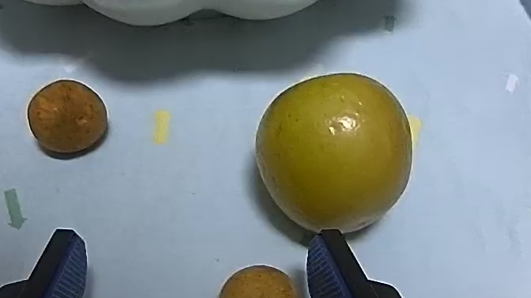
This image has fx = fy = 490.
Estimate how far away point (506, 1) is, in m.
0.230
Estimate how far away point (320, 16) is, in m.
0.218
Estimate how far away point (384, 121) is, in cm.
12.6
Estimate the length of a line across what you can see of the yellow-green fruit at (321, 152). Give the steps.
True span ≈ 4.4 cm
Opposite edges: (256, 152), (411, 152)
Span in pixels = 411 − 256 = 155 px
